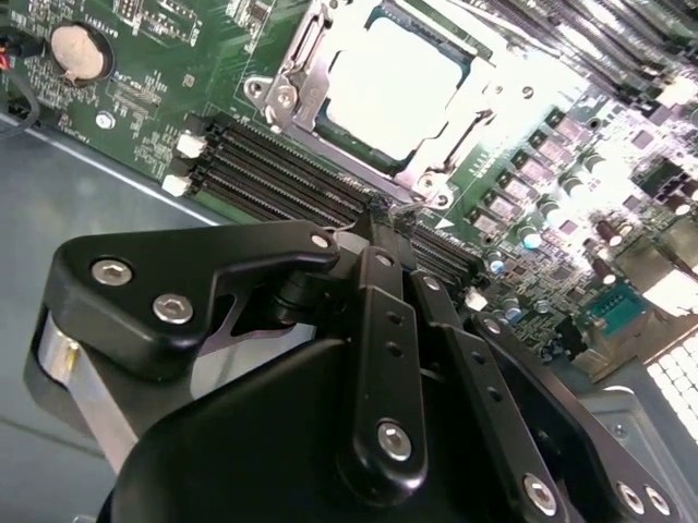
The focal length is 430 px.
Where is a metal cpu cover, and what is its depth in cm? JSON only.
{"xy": [297, 98], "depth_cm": 17.3}
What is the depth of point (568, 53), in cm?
16.1
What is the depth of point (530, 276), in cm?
21.8
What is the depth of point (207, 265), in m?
0.086
